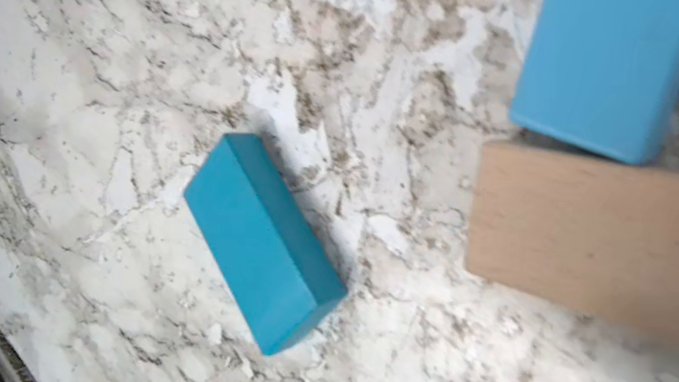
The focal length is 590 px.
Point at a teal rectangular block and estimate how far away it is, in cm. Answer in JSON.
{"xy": [268, 253], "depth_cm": 17.7}
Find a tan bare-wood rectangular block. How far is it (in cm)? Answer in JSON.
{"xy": [673, 253], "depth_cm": 11.1}
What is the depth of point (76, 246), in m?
0.274
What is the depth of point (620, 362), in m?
0.131
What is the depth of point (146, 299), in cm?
24.2
